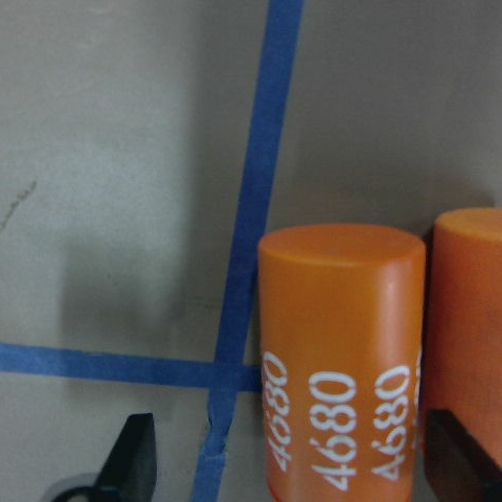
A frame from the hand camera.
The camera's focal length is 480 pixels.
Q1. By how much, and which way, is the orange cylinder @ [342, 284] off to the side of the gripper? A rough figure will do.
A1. Estimate: 1 cm right.

